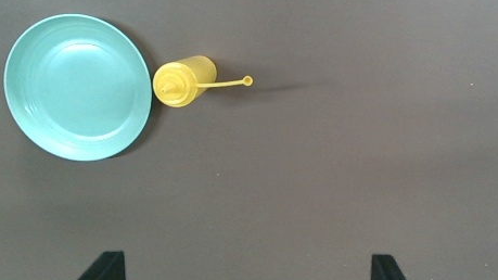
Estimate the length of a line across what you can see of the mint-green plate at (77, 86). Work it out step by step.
Physical size ≈ 19.8 cm
Edge pixels: (78, 14), (78, 160)
Size in pixels = 160 - 14 = 146 px
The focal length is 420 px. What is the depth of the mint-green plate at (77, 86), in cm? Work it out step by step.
Distance from the camera = focal length * physical size / size in pixels = 420 * 19.8 / 146 = 57.0 cm
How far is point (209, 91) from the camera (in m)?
0.584
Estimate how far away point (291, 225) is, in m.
0.622
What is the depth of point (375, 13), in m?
0.564
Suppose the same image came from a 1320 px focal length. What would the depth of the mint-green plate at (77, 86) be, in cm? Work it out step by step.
Distance from the camera = focal length * physical size / size in pixels = 1320 * 19.8 / 146 = 179.0 cm
